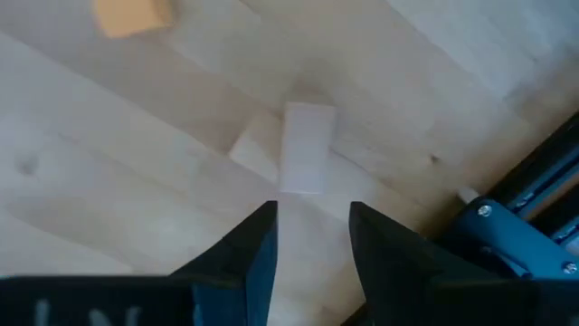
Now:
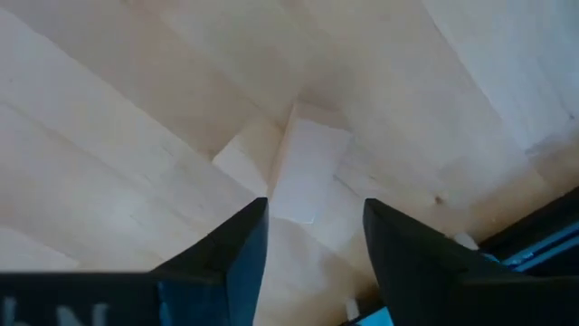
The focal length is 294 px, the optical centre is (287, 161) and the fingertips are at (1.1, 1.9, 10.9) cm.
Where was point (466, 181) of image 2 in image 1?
[455, 137]
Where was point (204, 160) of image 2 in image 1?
[222, 157]
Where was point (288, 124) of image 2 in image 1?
[284, 115]
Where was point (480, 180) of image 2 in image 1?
[468, 135]
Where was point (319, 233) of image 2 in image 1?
[330, 204]
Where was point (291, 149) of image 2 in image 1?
[289, 140]
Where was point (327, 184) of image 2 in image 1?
[327, 159]
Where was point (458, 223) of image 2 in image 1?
[457, 178]
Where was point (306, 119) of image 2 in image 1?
[297, 111]
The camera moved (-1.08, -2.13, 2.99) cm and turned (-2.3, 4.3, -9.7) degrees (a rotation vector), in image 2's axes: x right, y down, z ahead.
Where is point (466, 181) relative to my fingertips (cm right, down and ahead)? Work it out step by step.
Match in image 1: (455, 137)
Lens distortion: small
With the camera's turn undone = (455, 137) rotated by (2.3, -4.3, 9.7) degrees = (430, 152)
Parallax in x = 430 - 466 = -36 px
Pixels from centre = 430 - 287 = 143 px
Depth = (focal length · move right - pixels from centre · move ahead) / parallax = (294 · (-1.08) - 143 · 2.99) / (-36) = (-317.52 - 427.57) / (-36) = -745.09 / (-36) = 20.7 cm
Right of the camera ≈ 12.8 cm
Down from the camera ≈ 1.4 cm
Offset = (right, down, depth) - fingertips = (12.8, 1.4, 20.7) - (1.1, 1.9, 10.9) = (11.7, -0.5, 9.8) cm
Is that point where the fingertips would close? no
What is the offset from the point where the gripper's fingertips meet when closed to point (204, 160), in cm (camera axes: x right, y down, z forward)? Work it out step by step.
Match in image 1: (222, 157)
Lens distortion: small
With the camera's turn undone = (222, 157) rotated by (2.3, -4.3, 9.7) degrees = (201, 132)
Parallax in y = 132 - 160 = -28 px
Pixels from centre = 132 - 161 = -29 px
Depth = (focal length · move down - pixels from centre · move ahead) / parallax = (294 · (-2.13) - (-29) · 2.99) / (-28) = (-626.22 - (-86.71)) / (-28) = -539.51 / (-28) = 19.3 cm
Right of the camera = (x - centre x) · depth / focal length = (204 - 287) · 19.3 / 294 = -5.4 cm
Down from the camera = (y - centre y) · depth / focal length = (160 - 161) · 19.3 / 294 = -0.1 cm
Offset = (right, down, depth) - fingertips = (-5.4, -0.1, 19.3) - (1.1, 1.9, 10.9) = (-6.5, -2.0, 8.4) cm
Is that point where the fingertips would close? no
